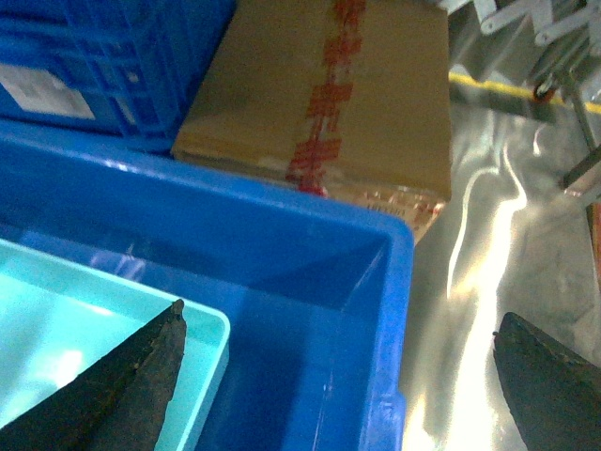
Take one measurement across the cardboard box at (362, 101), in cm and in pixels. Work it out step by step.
Physical size ≈ 37.8 cm
Edges: (217, 52), (450, 131)
Size in pixels = √((450 − 217)² + (131 − 52)²) = 246 px
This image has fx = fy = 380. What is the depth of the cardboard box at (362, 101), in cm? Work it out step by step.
Distance from the camera = focal length × physical size / size in pixels = 380 × 37.8 / 246 = 58.4 cm
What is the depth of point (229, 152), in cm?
49.9
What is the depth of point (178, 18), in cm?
48.1
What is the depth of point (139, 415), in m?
0.078
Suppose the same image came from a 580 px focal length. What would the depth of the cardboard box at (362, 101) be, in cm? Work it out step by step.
Distance from the camera = focal length × physical size / size in pixels = 580 × 37.8 / 246 = 89.1 cm
